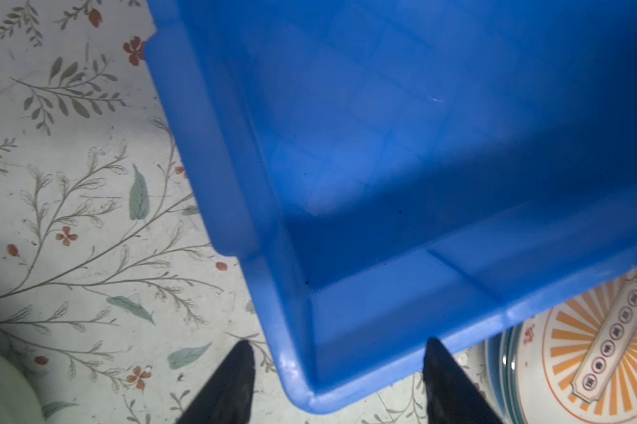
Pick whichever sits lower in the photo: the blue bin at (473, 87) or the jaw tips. The jaw tips.
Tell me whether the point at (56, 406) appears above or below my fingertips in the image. Below.
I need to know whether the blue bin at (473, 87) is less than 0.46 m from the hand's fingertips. Yep.
